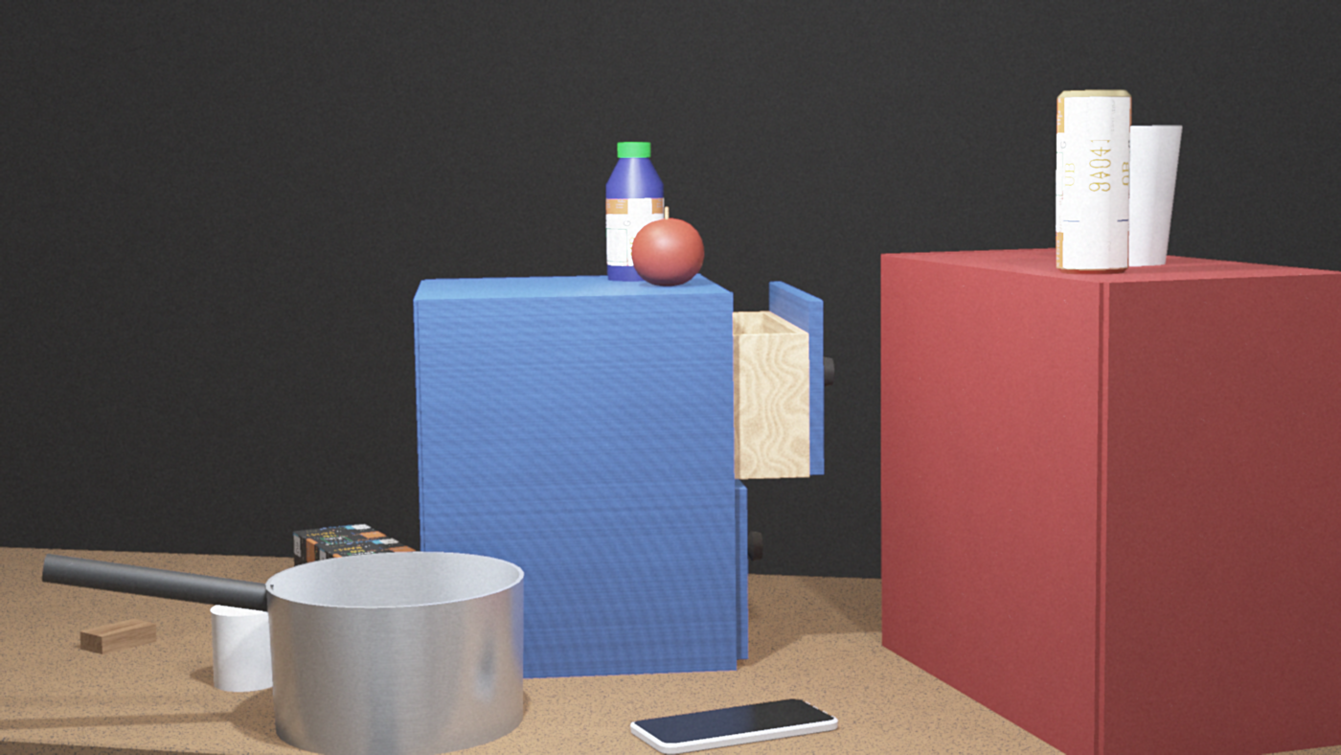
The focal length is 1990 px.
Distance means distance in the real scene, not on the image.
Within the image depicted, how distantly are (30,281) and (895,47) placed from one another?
197.0 centimetres

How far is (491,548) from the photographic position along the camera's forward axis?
1679 mm

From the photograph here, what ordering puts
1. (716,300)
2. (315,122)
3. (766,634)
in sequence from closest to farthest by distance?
1. (716,300)
2. (766,634)
3. (315,122)

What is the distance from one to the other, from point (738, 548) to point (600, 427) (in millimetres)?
161

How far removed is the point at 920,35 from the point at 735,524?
2676 mm

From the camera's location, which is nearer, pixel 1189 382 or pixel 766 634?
pixel 1189 382

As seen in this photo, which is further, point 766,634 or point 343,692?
point 766,634

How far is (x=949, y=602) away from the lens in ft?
5.40

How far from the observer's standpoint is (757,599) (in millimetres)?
1977

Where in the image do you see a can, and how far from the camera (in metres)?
(1093, 182), 1.454 metres

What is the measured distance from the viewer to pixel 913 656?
172.3 cm

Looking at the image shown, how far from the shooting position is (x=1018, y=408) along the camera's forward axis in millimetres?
1511

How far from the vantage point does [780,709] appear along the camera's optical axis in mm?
1564

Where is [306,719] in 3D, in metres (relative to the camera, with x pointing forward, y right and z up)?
(1.497, -0.273, -0.256)

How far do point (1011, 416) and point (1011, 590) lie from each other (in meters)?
0.14

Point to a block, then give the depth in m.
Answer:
(118,636), 1.808 m

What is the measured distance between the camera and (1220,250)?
419.9 cm

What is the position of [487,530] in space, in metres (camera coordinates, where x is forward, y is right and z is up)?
(1.677, -0.154, -0.128)

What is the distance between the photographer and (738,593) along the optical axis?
5.620ft
